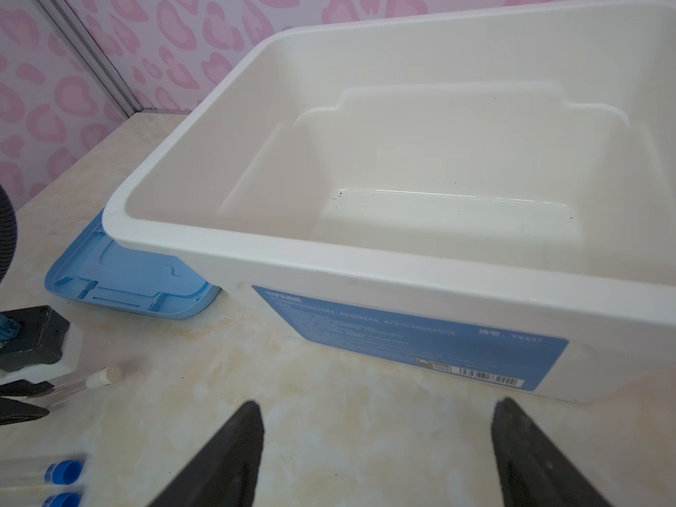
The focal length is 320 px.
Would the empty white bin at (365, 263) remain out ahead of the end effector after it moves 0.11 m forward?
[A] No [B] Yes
A

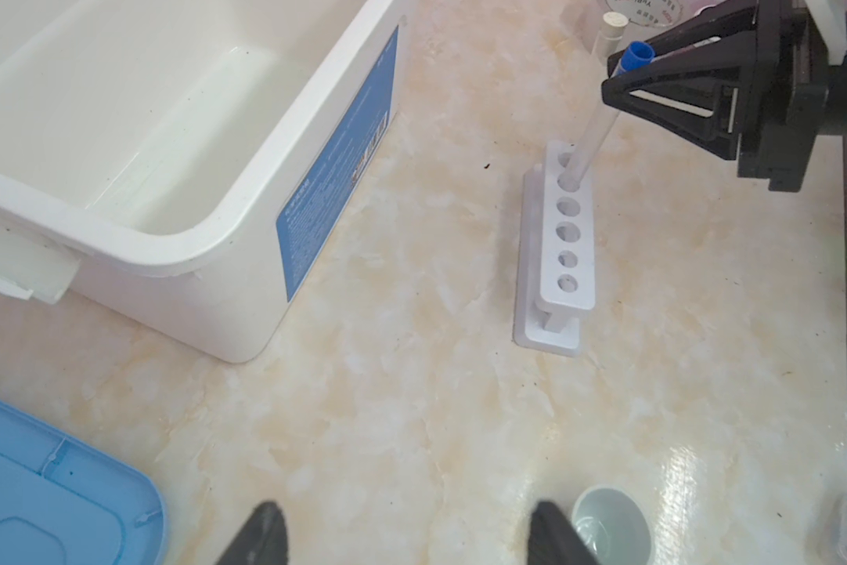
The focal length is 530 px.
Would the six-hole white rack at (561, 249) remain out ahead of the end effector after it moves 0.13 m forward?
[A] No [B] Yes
B

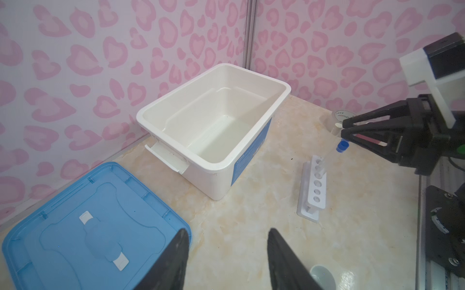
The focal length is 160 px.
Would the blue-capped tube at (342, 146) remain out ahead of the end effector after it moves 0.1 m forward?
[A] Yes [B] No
A

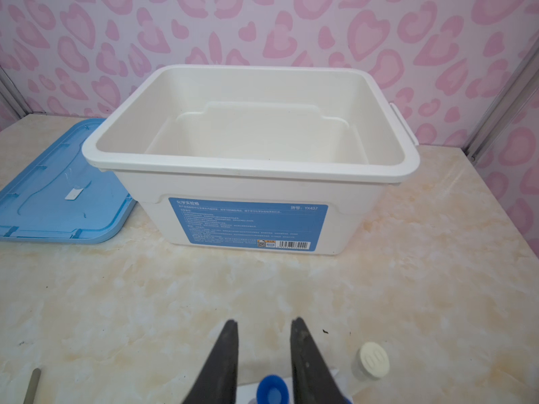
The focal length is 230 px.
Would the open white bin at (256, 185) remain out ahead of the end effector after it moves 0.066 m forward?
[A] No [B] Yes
B

